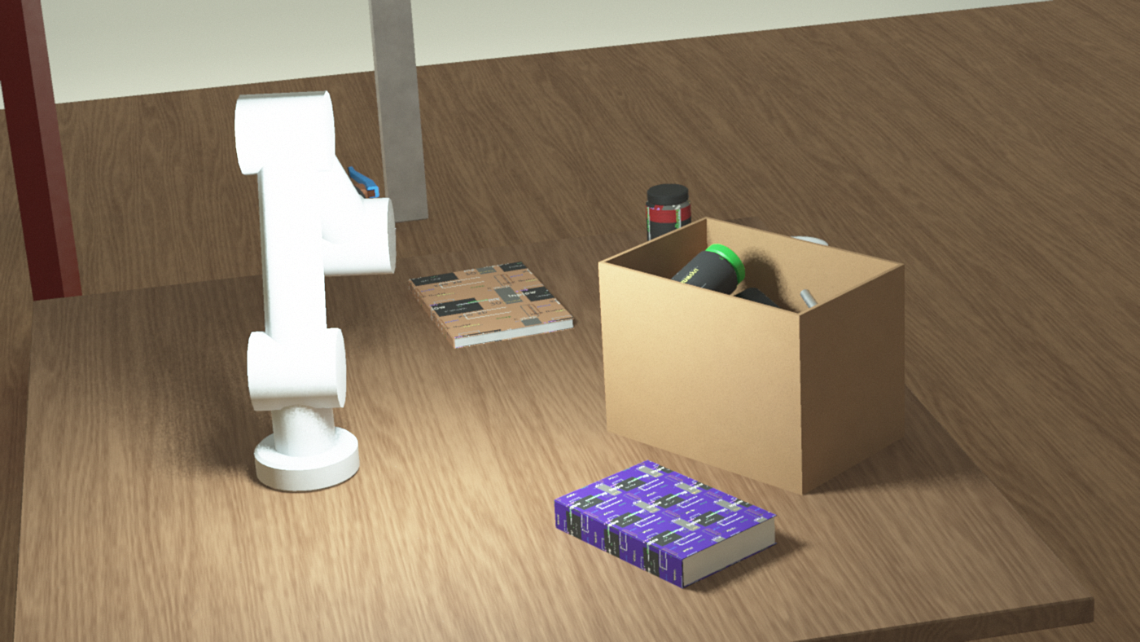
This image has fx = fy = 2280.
In camera coordinates, the book at [489, 305] has a depth of 3.17 metres.
Checking the spot at pixel [413, 541] against the spot at pixel [594, 315], the one with less depth is the spot at pixel [413, 541].
Of the spot at pixel [252, 190] and the spot at pixel [523, 327], the camera is farther from the spot at pixel [252, 190].
When the spot at pixel [1076, 490] and the spot at pixel [682, 619] are compared by distance to the camera, the closer is the spot at pixel [682, 619].
